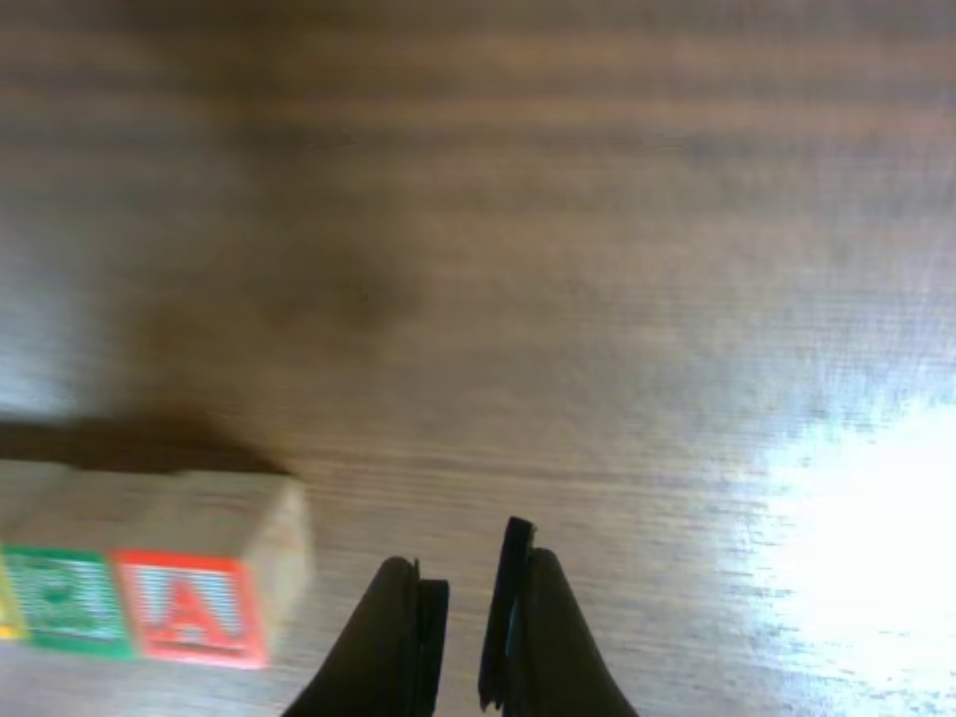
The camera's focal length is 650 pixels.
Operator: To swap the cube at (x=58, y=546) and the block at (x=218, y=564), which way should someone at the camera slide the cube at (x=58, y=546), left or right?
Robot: right
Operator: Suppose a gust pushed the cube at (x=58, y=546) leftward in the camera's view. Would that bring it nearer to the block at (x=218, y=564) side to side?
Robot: no
